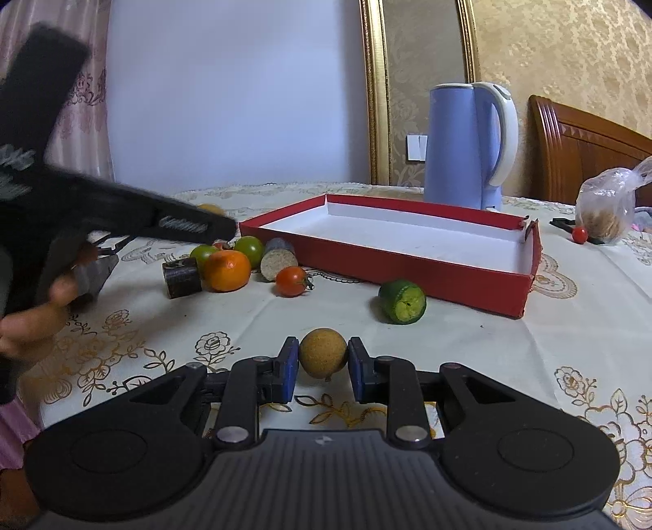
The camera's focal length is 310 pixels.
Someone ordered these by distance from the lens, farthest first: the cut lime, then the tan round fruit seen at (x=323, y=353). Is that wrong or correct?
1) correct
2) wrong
1
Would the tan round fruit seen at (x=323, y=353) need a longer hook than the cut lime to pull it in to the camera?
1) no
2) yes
1
